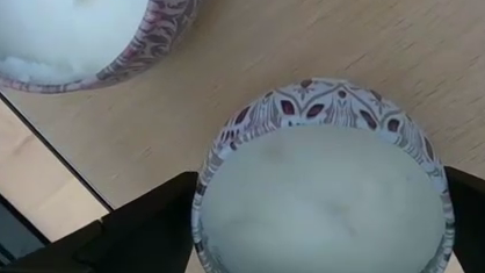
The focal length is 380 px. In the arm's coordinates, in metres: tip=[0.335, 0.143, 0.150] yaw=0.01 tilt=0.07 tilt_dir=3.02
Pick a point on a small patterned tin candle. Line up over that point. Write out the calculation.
Small patterned tin candle: pixel (320, 213)
Going straight down, the gripper lands at: (313, 182)
Error right in the image ≈ 0.002 m
Error up in the image ≈ 0.005 m, ignoring height (the point only appears below the landing spot because of the viewpoint)
Image right, in the arm's axes = (cos(yaw), sin(yaw)) = (cos(0.01), sin(0.01)) = (1.000, 0.010)
Image up, in the arm's axes = (-sin(yaw), cos(yaw)) = (-0.010, 1.000)
Move = error right * image right + error up * image up = 0.002 * (1.000, 0.010) + 0.005 * (-0.010, 1.000) = (0.002, 0.005) m
Goal = tip + move = (0.335, 0.143) + (0.002, 0.005) = (0.337, 0.148) m
Distance to move = sqrt(0.002^2 + 0.005^2) = 0.005 m
Lined up to begin with (within 0.02 m)? 0.005 < 0.02, so yes
